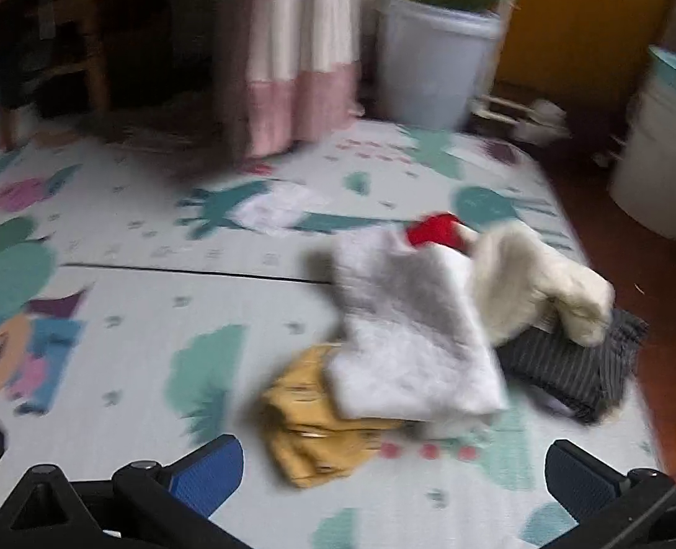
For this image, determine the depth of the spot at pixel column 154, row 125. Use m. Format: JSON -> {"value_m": 1.152}
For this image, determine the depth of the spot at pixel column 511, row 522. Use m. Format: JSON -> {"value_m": 0.481}
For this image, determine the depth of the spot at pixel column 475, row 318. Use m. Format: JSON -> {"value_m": 0.595}
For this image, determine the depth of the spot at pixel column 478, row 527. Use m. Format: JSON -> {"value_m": 0.477}
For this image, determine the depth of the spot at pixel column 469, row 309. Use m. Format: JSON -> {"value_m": 0.604}
